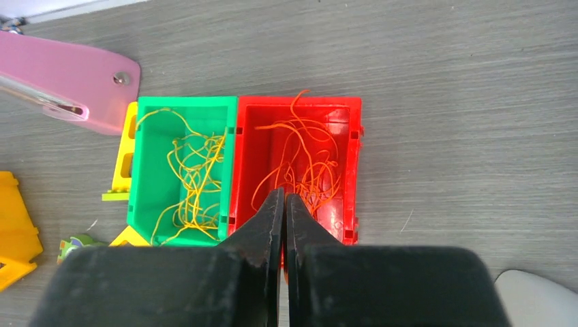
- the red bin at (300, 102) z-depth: 279 millimetres
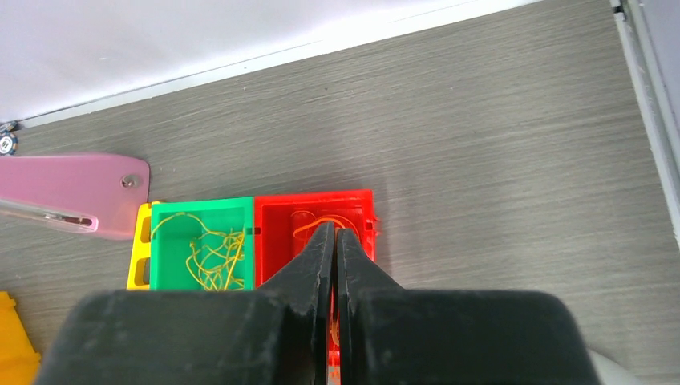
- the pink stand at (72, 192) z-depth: 380 millimetres
